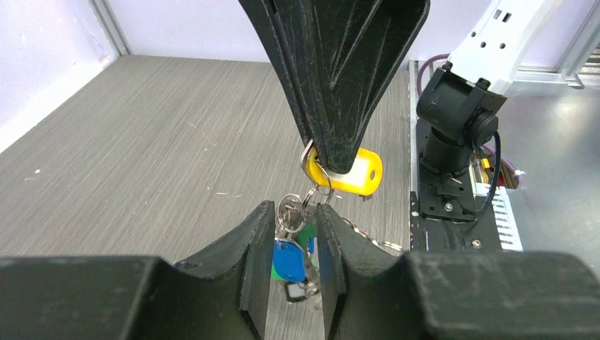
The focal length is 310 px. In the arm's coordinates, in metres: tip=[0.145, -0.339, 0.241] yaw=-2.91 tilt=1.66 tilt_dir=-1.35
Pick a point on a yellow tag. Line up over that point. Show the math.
Yellow tag: pixel (359, 182)
Where the gripper would land: below the image
Gap right in the image ~ 0.031 m
Gap up in the image ~ 0.006 m
Image right, in the arm's axes = (cos(yaw), sin(yaw)) = (cos(-2.91), sin(-2.91)) = (-0.973, -0.230)
Image up, in the arm's axes = (-sin(yaw), cos(yaw)) = (0.230, -0.973)
Move = gap right * image right + gap up * image up = 0.031 * (-0.973, -0.230) + 0.006 * (0.230, -0.973) = (-0.029, -0.013) m
Target = tip + move = (0.145, -0.339) + (-0.029, -0.013) = (0.116, -0.352) m
Length of the move = sqrt((-0.029)**2 + (-0.013)**2) = 0.032 m
Lined up to begin with (within 0.02 m)? 0.032 >= 0.02, so no
